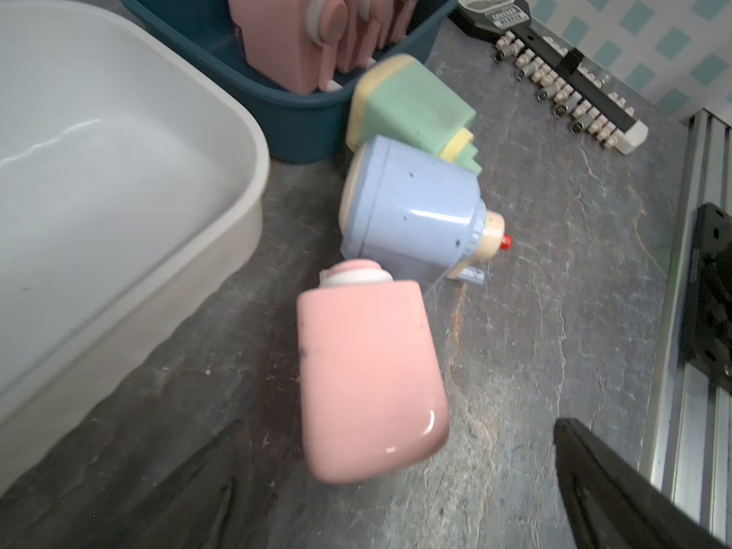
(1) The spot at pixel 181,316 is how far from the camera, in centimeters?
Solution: 17.1
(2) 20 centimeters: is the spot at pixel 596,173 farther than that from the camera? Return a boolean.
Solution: true
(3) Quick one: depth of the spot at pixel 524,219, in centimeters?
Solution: 25.7
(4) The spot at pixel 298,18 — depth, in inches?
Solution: 8.0
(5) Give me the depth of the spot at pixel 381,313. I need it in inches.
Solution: 4.8
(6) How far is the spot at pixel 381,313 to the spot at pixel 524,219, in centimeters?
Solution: 20.0
